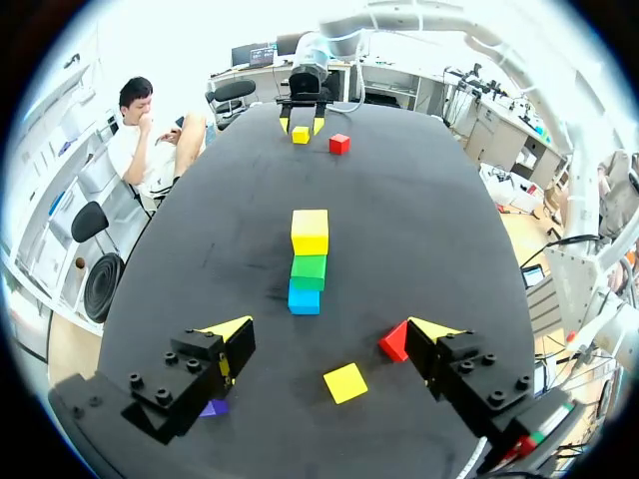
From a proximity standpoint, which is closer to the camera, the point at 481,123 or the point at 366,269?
the point at 366,269

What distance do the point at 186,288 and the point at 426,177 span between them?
17.75 inches

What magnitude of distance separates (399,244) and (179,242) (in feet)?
1.10

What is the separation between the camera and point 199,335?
0.07 metres

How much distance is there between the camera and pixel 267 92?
2.10m

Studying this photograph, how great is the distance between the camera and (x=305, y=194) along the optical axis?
1.082ft

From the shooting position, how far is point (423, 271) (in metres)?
0.25

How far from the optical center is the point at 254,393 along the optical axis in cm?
16.9

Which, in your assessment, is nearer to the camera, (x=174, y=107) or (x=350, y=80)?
(x=174, y=107)

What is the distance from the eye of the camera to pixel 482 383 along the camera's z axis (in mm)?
41

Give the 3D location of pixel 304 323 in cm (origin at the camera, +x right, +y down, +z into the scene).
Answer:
(-2.7, 8.7, 21.7)

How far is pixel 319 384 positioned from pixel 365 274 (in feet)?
0.46

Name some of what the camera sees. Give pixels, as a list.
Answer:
- purple cube (212,407)

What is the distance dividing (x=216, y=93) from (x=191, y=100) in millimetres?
954

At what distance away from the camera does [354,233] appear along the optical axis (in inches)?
11.30

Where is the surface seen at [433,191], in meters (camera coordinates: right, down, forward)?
(0.193, -0.098, 0.344)

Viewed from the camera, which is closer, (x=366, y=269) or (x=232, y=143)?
(x=366, y=269)

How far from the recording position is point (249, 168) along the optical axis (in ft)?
1.23
